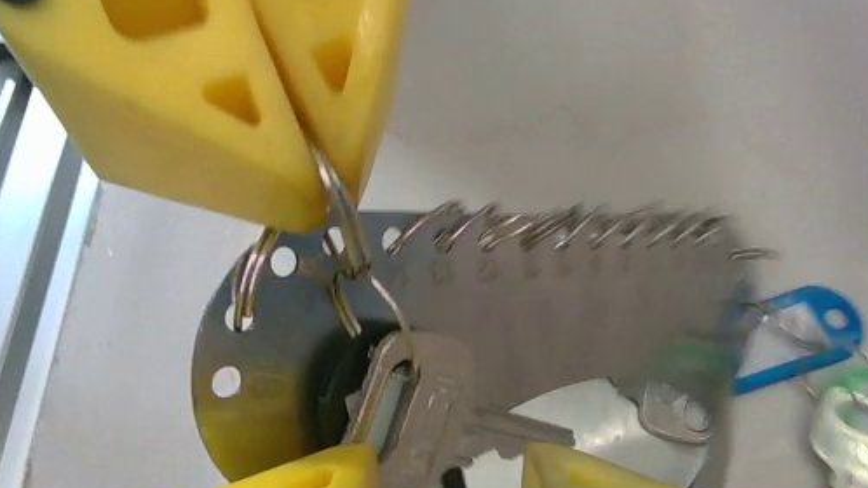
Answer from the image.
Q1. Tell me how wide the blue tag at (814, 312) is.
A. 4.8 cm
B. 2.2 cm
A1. B.

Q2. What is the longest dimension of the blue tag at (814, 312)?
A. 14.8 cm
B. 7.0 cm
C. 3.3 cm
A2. C.

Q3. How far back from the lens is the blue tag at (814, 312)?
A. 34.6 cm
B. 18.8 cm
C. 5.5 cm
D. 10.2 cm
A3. B.

